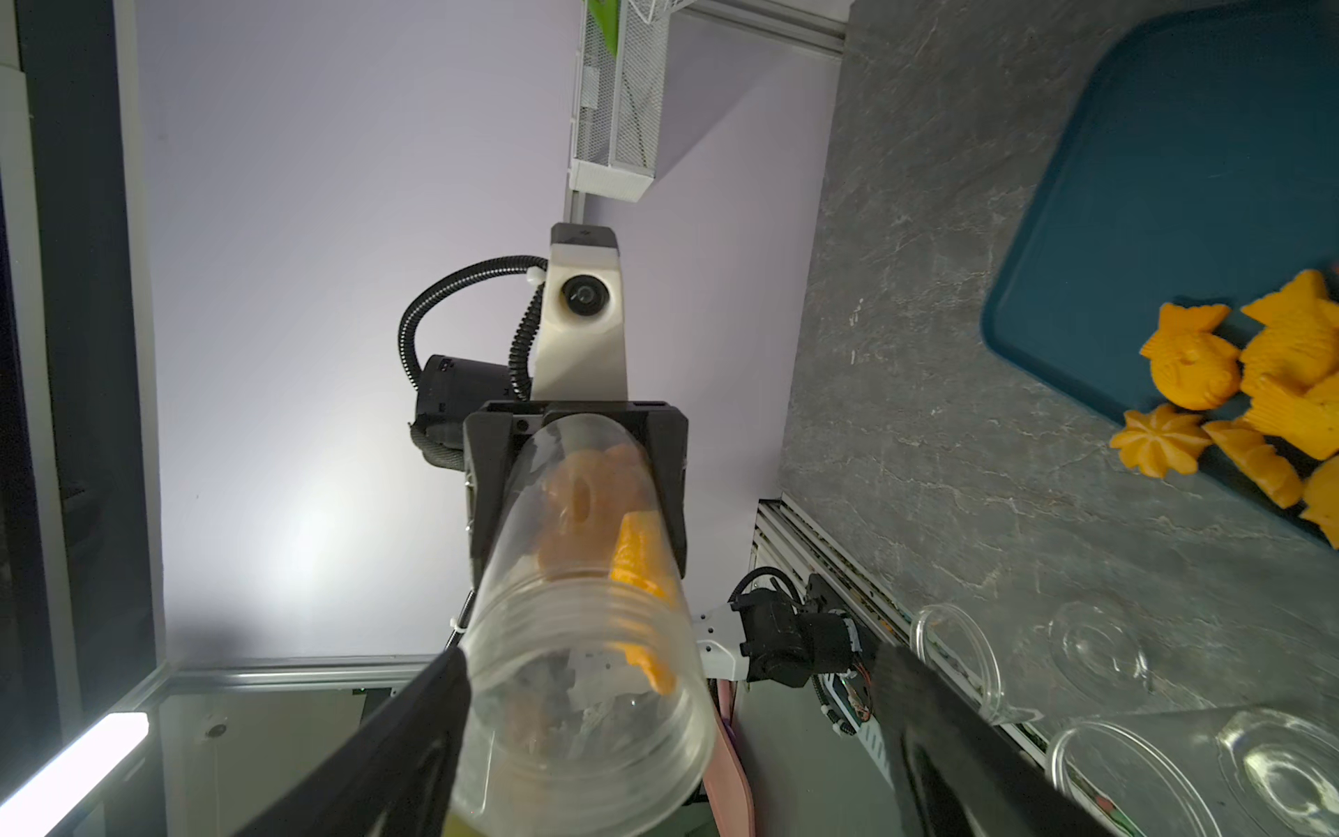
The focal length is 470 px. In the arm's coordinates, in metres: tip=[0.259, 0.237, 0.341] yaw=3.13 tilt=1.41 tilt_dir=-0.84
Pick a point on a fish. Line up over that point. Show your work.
Fish: at (1192, 358)
Spot straight below the gripper: right of the image
Gap right in the image ~ -0.062 m
Gap up in the image ~ 0.131 m
Image right, in the arm's axes = (cos(yaw), sin(yaw)) = (cos(3.13), sin(3.13)) = (-1.000, 0.012)
Image up, in the arm's axes = (-sin(yaw), cos(yaw)) = (-0.012, -1.000)
Move = gap right * image right + gap up * image up = -0.062 * (-1.000, 0.012) + 0.131 * (-0.012, -1.000) = (0.060, -0.132) m
Target = tip + move = (0.259, 0.237) + (0.060, -0.132) = (0.319, 0.105) m
Distance to move = sqrt(0.060**2 + (-0.132)**2) = 0.145 m
Lined up before moving (within 0.02 m)? 0.145 >= 0.02, so no
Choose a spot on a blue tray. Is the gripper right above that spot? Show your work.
Blue tray: at (1183, 207)
Spot straight below the gripper: right of the image
Gap right in the image ~ -0.049 m
Gap up in the image ~ 0.222 m
Image right, in the arm's axes = (cos(yaw), sin(yaw)) = (cos(3.13), sin(3.13)) = (-1.000, 0.012)
Image up, in the arm's axes = (-sin(yaw), cos(yaw)) = (-0.012, -1.000)
Move = gap right * image right + gap up * image up = -0.049 * (-1.000, 0.012) + 0.222 * (-0.012, -1.000) = (0.046, -0.223) m
Target = tip + move = (0.259, 0.237) + (0.046, -0.223) = (0.305, 0.014) m
Distance to move = sqrt(0.046**2 + (-0.223)**2) = 0.228 m
Lined up (within 0.02 m)? 0.228 >= 0.02, so no
